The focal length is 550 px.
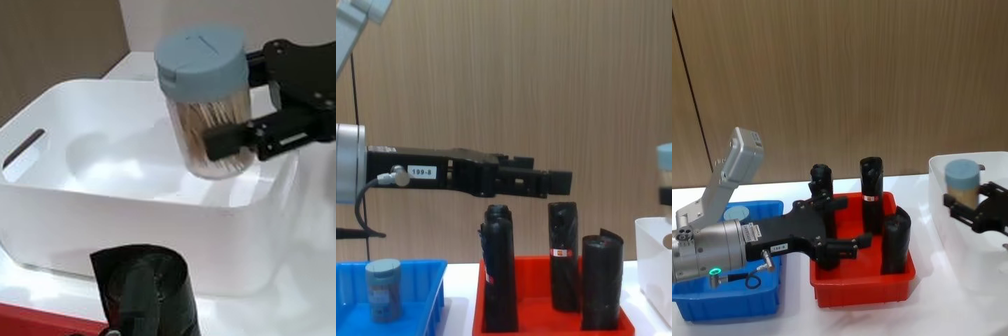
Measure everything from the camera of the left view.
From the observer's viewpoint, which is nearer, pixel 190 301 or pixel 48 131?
pixel 190 301

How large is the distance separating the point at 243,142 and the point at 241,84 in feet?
0.16

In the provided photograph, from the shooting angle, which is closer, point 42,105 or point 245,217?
point 245,217

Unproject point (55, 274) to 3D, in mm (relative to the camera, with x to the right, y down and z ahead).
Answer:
(-106, 102, 571)

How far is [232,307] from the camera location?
1.644 ft

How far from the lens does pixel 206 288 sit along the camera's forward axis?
50.6 cm

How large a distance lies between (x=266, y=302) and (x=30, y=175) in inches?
11.51

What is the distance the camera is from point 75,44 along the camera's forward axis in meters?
0.84

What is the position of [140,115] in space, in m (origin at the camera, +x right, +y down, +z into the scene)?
(-0.030, -0.062, 0.651)

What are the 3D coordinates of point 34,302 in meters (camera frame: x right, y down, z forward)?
(-0.120, 0.122, 0.549)

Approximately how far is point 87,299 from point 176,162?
7.79 inches

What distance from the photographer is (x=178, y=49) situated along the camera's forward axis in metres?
0.34

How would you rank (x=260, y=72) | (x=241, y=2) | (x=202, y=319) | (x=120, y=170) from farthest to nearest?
(x=241, y=2) → (x=120, y=170) → (x=202, y=319) → (x=260, y=72)

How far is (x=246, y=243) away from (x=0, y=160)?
27.1cm

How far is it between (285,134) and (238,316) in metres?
0.24

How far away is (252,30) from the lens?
33.15 inches

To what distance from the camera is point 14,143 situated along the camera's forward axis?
0.59 metres

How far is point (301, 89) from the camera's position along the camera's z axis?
0.31 meters

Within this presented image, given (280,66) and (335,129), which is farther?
(280,66)

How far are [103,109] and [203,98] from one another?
0.35 m

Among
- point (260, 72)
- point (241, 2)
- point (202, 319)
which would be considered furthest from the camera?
point (241, 2)

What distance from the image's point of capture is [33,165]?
0.63 metres

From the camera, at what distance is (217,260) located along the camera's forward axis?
0.47 metres
